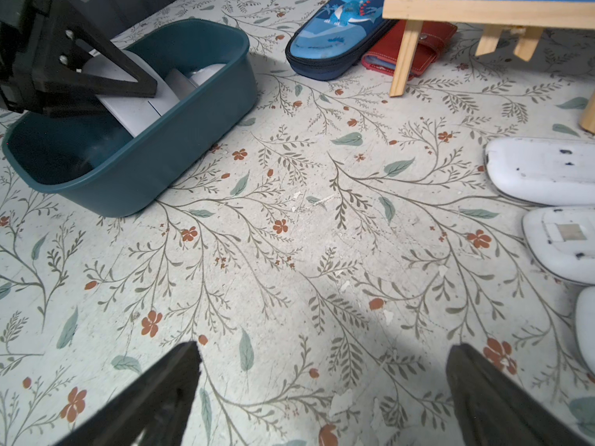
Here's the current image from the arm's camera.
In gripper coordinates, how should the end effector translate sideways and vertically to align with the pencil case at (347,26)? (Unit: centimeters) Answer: 2.4 centimeters right, then 13.1 centimeters up
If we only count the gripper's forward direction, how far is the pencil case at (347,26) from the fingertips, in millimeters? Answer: 335 millimeters
